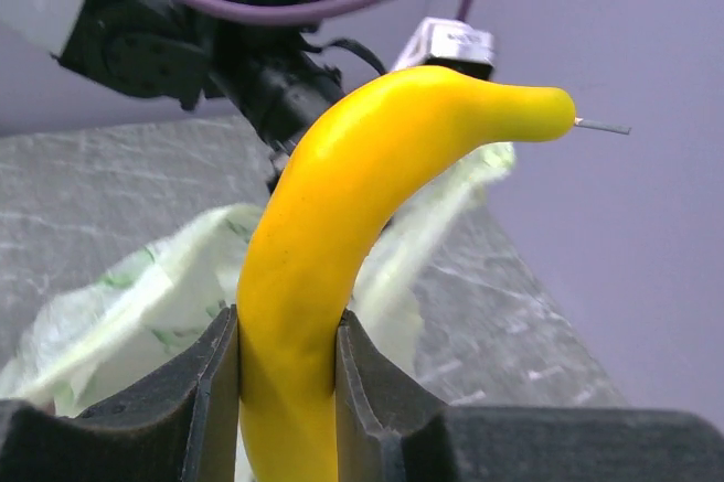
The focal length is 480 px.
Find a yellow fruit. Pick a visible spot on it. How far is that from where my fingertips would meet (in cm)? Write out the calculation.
Where the fingertips would meet: at (291, 322), depth ≈ 14.9 cm
Yellow fruit: at (403, 127), depth ≈ 11.8 cm
Ahead = object depth - fingertip depth = 11.8 - 14.9 = -3.1 cm
Right of the fingertips ≈ 2.9 cm
Down from the fingertips ≈ -5.2 cm
Distance = sqrt(ahead^2 + right^2 + down^2) = sqrt((-3.1)^2 + 2.9^2 + (-5.2)^2) = 6.7 cm
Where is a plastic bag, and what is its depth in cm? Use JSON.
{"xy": [114, 328], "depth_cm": 22.9}
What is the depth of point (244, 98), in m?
0.297
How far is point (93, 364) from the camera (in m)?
0.220
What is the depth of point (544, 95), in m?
0.131
